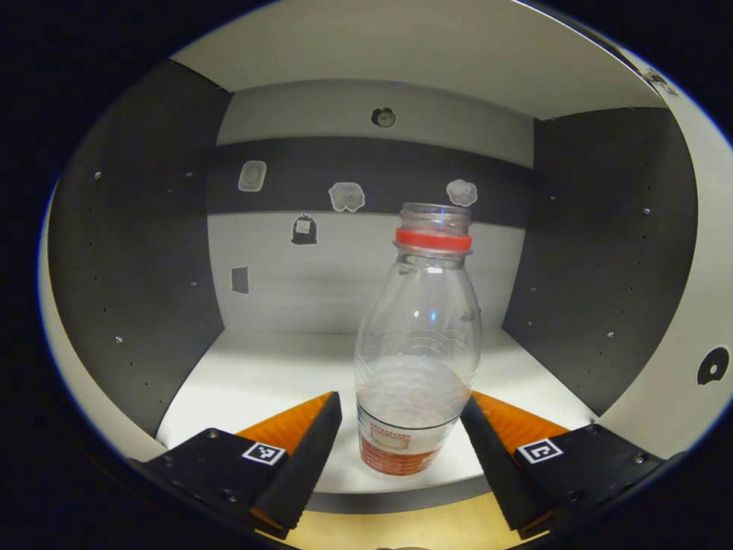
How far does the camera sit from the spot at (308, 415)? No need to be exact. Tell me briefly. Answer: 11 centimeters.
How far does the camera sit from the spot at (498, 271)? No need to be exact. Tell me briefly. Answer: 36 centimeters.
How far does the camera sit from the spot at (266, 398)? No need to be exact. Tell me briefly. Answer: 23 centimeters.
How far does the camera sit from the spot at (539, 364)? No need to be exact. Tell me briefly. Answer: 28 centimeters.
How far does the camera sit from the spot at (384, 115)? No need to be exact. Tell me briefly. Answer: 27 centimeters.
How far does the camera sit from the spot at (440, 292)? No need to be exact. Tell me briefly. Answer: 9 centimeters.
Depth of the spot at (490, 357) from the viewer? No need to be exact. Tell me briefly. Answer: Depth: 31 centimeters.
